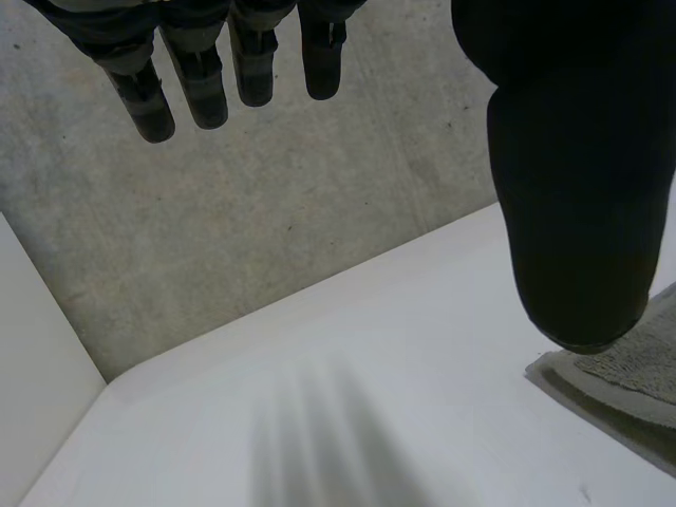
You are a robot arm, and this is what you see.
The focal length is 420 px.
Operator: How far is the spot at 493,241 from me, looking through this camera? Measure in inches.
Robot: 21.6 inches.
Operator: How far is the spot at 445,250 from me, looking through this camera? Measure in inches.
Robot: 23.3 inches.
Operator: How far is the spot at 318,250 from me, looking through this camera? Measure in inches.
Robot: 26.7 inches.
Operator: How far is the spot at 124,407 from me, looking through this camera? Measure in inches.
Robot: 20.3 inches.
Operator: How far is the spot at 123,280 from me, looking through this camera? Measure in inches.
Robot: 24.7 inches.
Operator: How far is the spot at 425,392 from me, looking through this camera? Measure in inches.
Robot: 12.3 inches.
